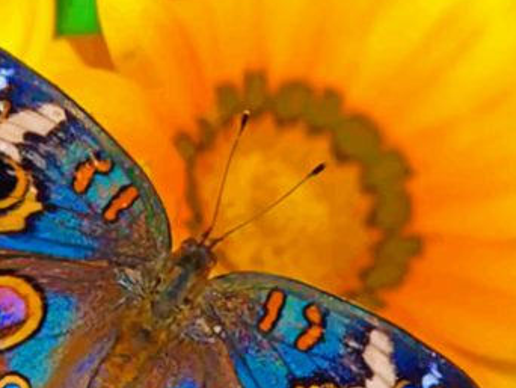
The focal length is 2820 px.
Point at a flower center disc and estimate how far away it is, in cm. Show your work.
Pixel: (322, 210)
Endpoints: (201, 123), (406, 267)
Apparent span = √((406 − 201)² + (267 − 123)²) = 251 px
Real span ≈ 2.2 cm
Distance from the camera = focal length × real span ÷ apparent span = 2820 × 2.2 ÷ 251 = 24.7 cm
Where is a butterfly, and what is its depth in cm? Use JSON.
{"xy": [141, 338], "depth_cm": 23.1}
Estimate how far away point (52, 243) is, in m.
0.229
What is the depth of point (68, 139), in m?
0.225
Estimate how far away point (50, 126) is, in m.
0.224
